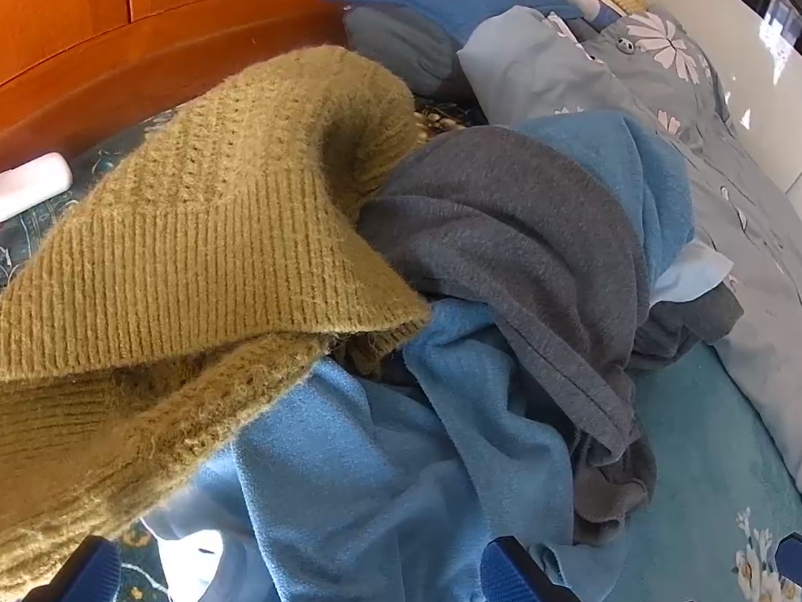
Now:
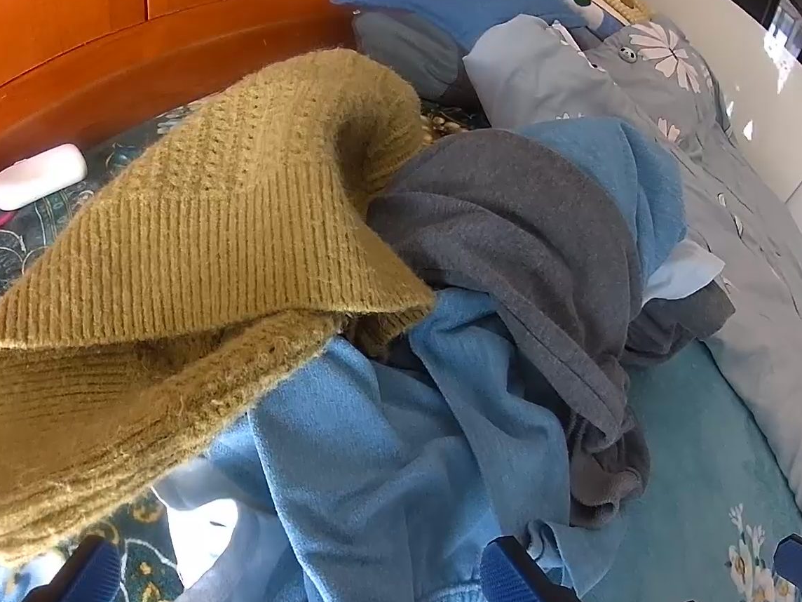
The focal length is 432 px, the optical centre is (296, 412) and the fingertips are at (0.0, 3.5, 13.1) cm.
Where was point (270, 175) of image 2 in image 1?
[249, 184]
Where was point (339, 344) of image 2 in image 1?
[327, 365]
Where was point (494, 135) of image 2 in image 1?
[490, 132]
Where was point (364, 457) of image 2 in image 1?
[355, 487]
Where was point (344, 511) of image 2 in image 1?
[332, 548]
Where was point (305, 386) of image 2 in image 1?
[290, 412]
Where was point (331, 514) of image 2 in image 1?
[318, 553]
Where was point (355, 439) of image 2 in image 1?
[345, 468]
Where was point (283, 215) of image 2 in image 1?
[263, 227]
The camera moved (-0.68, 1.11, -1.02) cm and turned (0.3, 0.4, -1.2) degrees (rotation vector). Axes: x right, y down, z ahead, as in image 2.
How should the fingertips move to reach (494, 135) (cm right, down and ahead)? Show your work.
Same point in image 1: (490, 132)
Lens distortion: too large to triangulate
Depth ≈ 18.8 cm
Right of the camera ≈ 11.2 cm
Down from the camera ≈ -15.7 cm
From the fingertips = (right, down, depth) − fingertips = (11.2, -15.7, 18.8) − (0.0, 3.5, 13.1) = (11.2, -19.2, 5.7) cm
Between the fingers? no
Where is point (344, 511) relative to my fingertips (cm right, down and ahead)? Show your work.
Same point in image 1: (332, 548)
Lens distortion: too large to triangulate
Depth ≈ 14.4 cm
Right of the camera = (x − centre x) × depth / focal length = (344 − 296) × 14.4 / 432 = 1.6 cm
Down from the camera = (y − centre y) × depth / focal length = (511 − 412) × 14.4 / 432 = 3.3 cm
From the fingertips = (right, down, depth) − fingertips = (1.6, 3.3, 14.4) − (0.0, 3.5, 13.1) = (1.6, -0.2, 1.3) cm
Between the fingers? maybe
